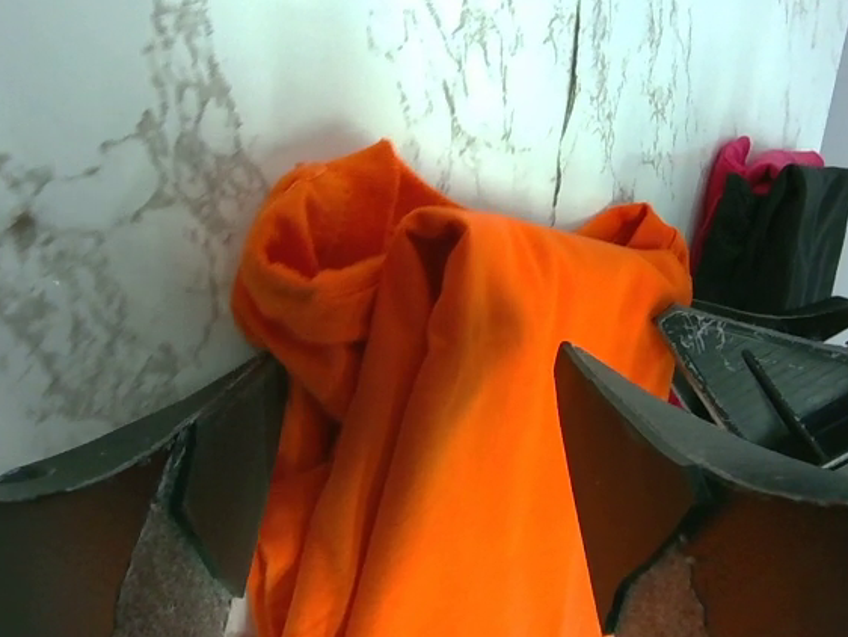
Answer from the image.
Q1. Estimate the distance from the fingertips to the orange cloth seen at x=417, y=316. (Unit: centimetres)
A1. About 2.7 cm straight-line.

